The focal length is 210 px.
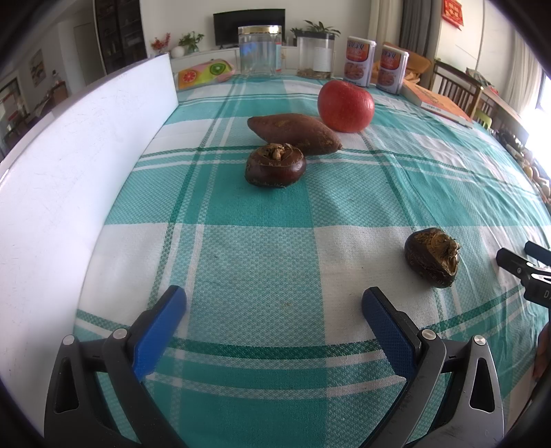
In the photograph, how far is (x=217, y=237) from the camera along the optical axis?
134 mm

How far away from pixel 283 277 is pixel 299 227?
3.7 cm

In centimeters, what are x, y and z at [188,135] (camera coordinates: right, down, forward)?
(-9.8, -10.8, 21.8)

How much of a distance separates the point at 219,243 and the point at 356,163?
141 millimetres

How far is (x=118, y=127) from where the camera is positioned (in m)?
0.148

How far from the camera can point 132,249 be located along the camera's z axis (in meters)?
0.127

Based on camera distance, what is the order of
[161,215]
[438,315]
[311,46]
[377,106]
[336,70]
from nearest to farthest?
[438,315] → [161,215] → [377,106] → [311,46] → [336,70]

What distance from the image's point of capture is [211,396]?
0.078 metres

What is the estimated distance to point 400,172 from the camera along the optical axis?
17.7 centimetres

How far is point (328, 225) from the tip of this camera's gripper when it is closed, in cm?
5.3

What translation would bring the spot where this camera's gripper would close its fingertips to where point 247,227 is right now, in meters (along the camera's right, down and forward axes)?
(-0.017, -0.035, 0.009)

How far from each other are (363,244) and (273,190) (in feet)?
0.250

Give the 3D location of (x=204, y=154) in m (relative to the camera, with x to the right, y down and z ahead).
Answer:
(-0.067, -0.071, 0.191)

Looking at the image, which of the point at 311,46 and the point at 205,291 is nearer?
the point at 205,291

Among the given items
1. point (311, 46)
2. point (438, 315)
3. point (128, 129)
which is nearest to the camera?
point (438, 315)

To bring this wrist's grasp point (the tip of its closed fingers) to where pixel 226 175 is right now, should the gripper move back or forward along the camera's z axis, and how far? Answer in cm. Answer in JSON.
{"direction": "forward", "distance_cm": 4.0}

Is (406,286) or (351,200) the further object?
(351,200)

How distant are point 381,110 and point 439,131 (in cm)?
12.0

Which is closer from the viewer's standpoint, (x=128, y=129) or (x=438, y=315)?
(x=438, y=315)

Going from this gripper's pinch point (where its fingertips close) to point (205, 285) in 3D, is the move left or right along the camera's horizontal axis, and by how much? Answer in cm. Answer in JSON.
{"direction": "left", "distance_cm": 3.9}

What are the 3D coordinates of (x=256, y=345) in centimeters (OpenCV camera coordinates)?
(-0.8, 5.9, 9.6)

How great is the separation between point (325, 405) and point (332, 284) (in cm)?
6.8

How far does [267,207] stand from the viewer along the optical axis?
0.490 ft

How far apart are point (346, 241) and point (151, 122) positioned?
0.845 feet

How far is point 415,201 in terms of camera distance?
154 millimetres

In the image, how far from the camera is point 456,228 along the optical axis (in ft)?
0.450

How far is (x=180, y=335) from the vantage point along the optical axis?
3.82 inches
